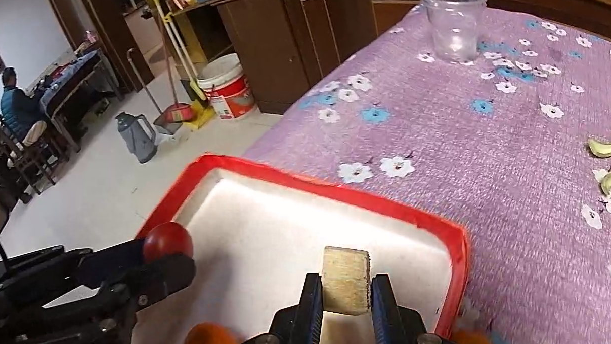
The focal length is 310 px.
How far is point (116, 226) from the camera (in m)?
1.436
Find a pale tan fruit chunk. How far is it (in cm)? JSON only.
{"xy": [346, 281], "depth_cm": 11.4}
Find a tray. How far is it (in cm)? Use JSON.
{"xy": [376, 205], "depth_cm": 18.3}
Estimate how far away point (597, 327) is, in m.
0.129
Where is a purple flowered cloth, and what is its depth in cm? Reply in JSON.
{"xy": [512, 159], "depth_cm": 22.0}
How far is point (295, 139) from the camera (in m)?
0.270
